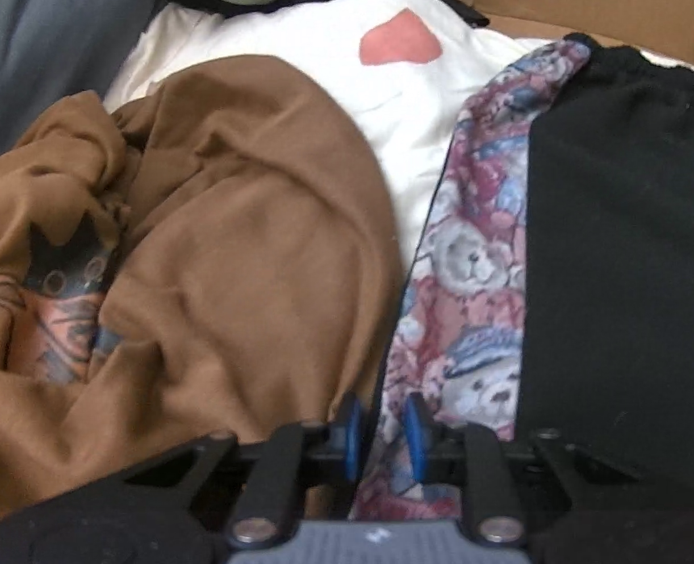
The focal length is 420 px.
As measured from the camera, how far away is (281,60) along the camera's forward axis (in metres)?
0.239

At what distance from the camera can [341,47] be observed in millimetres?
264

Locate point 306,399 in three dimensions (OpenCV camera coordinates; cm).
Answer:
(-1.6, 4.4, 15.3)

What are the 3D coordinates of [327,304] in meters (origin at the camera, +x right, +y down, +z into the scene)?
(-0.008, 0.009, 0.174)

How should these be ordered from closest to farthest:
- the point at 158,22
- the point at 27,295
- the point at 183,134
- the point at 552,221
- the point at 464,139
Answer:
the point at 27,295 → the point at 552,221 → the point at 464,139 → the point at 183,134 → the point at 158,22

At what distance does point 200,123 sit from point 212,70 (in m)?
0.037

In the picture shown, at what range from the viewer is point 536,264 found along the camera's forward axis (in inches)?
6.91

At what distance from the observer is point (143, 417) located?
0.130 m

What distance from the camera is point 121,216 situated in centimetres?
19.3

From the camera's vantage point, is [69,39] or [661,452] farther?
[69,39]

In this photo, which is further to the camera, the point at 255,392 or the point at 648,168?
the point at 648,168

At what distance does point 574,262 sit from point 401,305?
0.267 ft

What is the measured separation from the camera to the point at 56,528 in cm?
4.8

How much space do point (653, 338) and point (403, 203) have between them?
0.460 ft

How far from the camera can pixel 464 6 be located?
37.4cm

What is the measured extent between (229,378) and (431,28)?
0.290m

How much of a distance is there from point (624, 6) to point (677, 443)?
1.621 feet

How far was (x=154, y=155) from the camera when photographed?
252mm

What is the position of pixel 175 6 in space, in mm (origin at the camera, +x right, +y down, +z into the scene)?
(-170, -267, 316)

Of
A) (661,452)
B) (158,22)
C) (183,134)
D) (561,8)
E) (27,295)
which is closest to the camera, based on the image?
(661,452)

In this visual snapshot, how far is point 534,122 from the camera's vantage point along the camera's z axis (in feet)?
0.741

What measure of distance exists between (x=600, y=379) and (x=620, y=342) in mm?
19

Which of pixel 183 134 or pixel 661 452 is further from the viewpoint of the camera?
pixel 183 134
